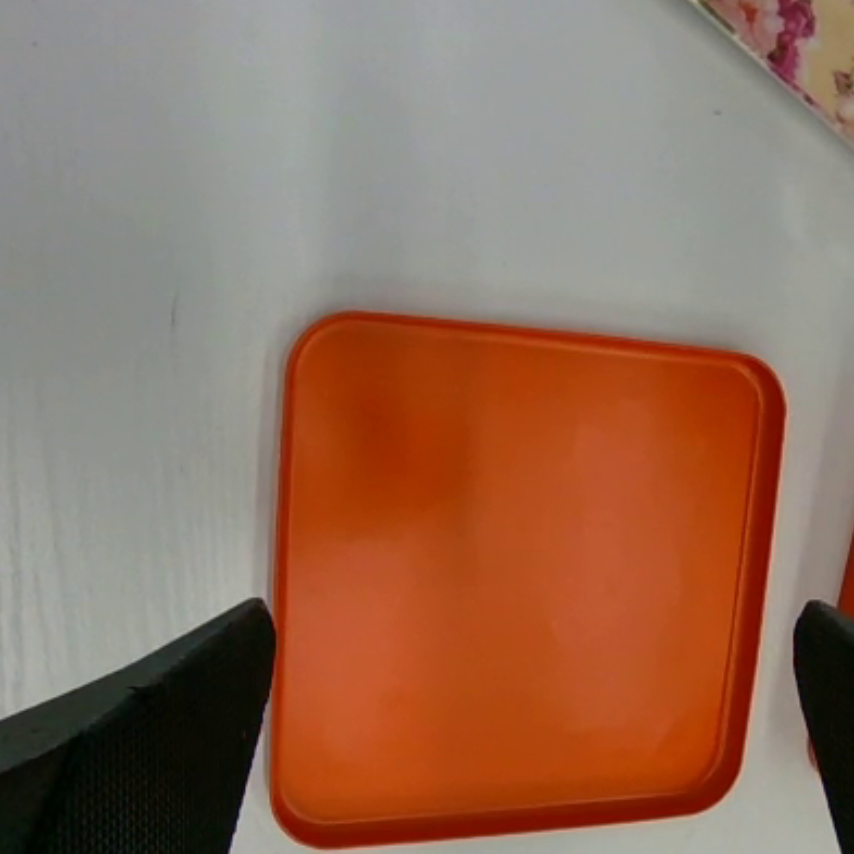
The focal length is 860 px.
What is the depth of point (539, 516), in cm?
31.2
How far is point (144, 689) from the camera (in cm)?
10.3
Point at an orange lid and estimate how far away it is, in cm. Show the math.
Location: (529, 513)
Edge pixels: (500, 830), (540, 334)
Size in the image = √((540 − 500)² + (830 − 334)²) = 498 px
Real size ≈ 18.6 cm
Distance = focal length × real size / size in the image = 860 × 18.6 / 498 = 32.1 cm
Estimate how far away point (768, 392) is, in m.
0.334
